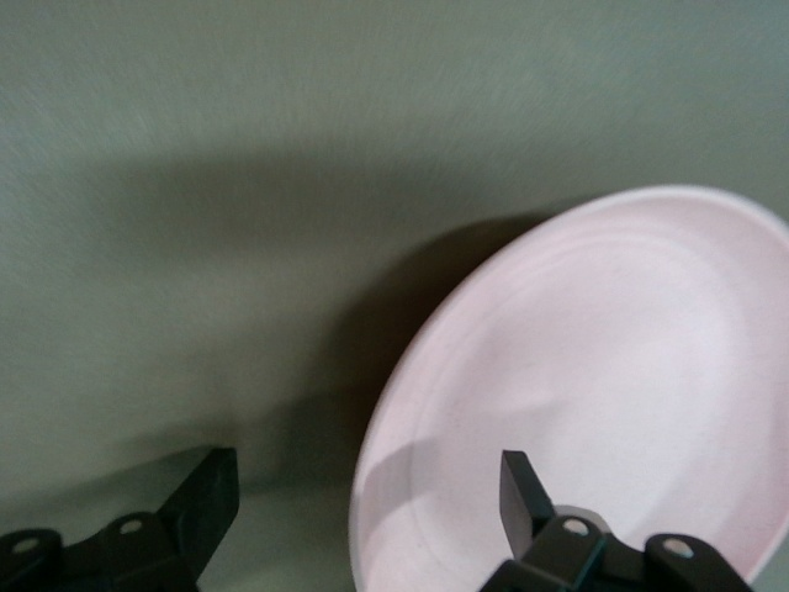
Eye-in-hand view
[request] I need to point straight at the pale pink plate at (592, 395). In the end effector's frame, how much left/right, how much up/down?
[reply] right: 3.4 in; up: 0.9 in
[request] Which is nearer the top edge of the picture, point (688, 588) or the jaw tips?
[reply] the jaw tips
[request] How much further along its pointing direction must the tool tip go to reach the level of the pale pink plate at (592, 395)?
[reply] approx. 1.0 in
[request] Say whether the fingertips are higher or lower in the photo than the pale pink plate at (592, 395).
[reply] lower
